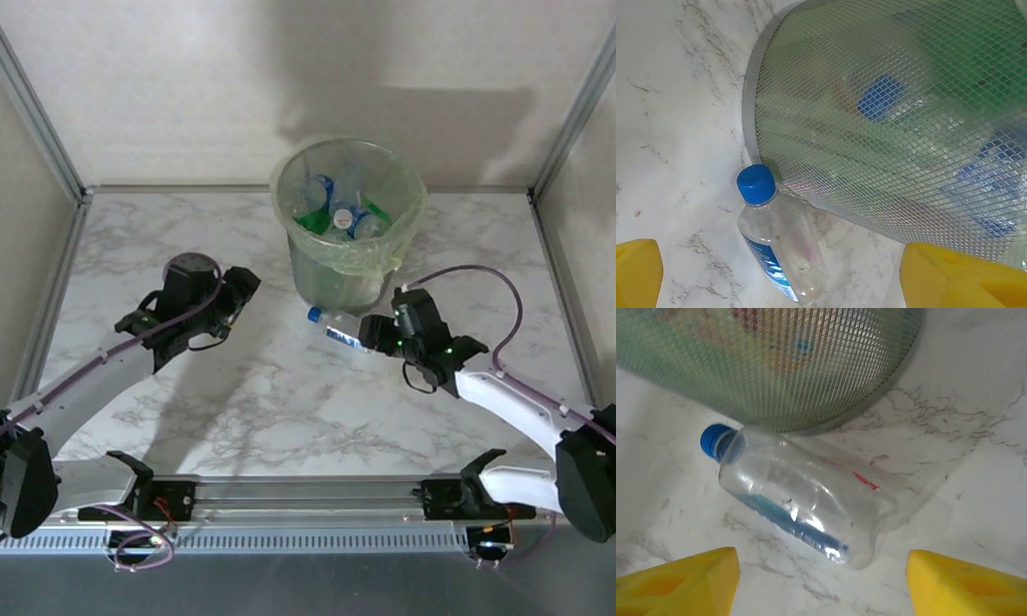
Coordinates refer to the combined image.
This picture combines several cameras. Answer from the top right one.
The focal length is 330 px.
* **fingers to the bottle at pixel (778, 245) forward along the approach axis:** 0.136 m.
